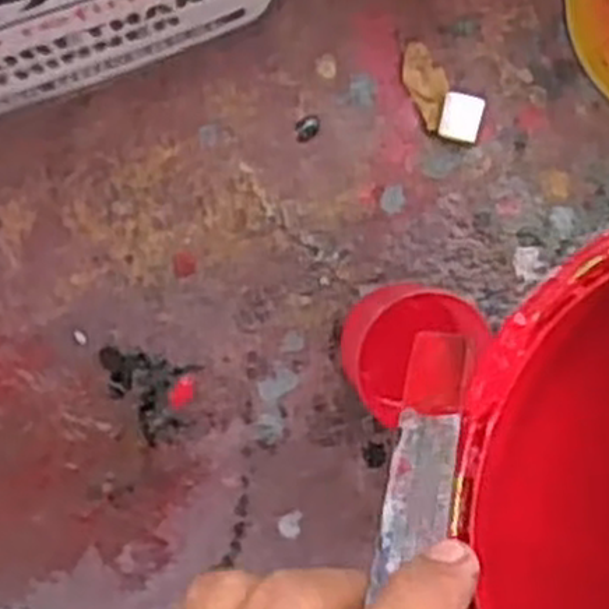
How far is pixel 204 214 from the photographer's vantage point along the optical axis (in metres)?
0.49

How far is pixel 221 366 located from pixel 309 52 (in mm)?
149

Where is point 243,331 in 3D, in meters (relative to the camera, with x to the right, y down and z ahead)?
(-0.027, 0.012, 0.491)

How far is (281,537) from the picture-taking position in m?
0.50

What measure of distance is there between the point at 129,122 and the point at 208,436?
14.6 cm

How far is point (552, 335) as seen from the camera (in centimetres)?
33.7

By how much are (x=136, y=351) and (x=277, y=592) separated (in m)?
0.24

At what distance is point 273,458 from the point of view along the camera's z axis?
495mm

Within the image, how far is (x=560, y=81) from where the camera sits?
1.615ft

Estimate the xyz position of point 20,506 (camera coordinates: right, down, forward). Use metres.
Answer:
(-0.126, 0.090, 0.494)

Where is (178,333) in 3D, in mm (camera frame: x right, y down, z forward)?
(-56, 13, 490)

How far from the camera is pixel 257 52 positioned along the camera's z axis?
1.598ft

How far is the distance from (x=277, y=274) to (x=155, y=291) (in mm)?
55

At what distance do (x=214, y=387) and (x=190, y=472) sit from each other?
40 mm

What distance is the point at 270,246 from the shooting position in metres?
0.49

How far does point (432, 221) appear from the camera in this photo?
0.49 m

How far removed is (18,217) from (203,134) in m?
0.09

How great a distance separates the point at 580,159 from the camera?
49.5 centimetres
